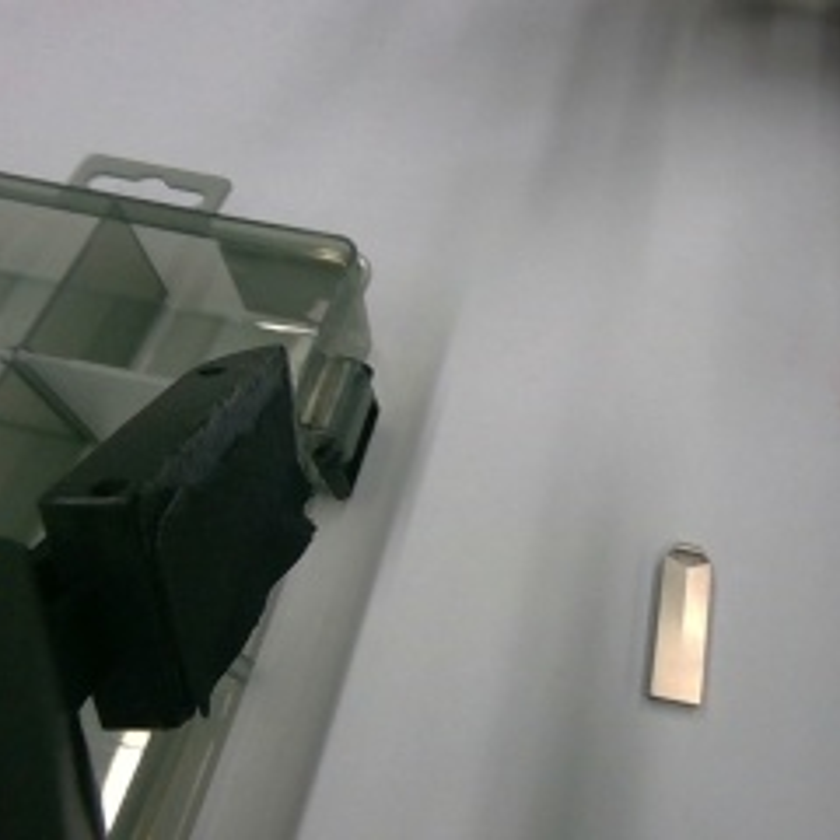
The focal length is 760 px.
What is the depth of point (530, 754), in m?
0.169
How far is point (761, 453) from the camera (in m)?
0.209
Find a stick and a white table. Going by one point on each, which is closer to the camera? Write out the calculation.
Stick: at (680, 624), depth ≈ 18.3 cm
White table: at (579, 260), depth ≈ 24.1 cm
Depths: 18.3 < 24.1
Closer to the camera: stick
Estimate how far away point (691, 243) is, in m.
0.247
